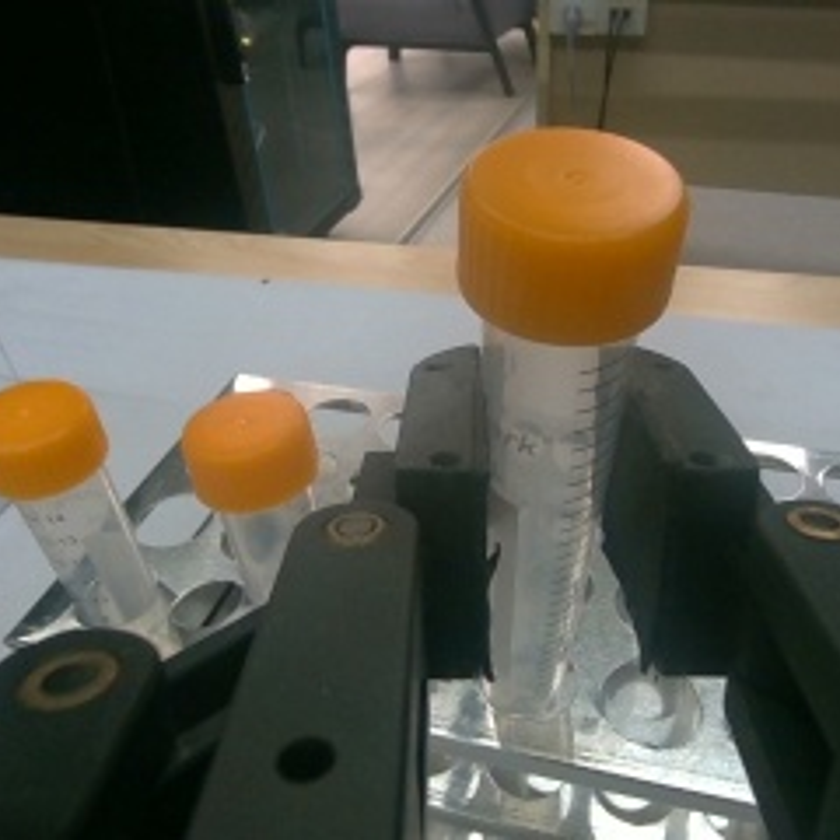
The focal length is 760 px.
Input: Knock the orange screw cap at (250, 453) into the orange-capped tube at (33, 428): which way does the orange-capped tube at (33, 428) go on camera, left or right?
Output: left
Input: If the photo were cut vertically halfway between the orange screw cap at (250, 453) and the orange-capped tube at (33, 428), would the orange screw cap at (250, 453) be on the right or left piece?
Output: right
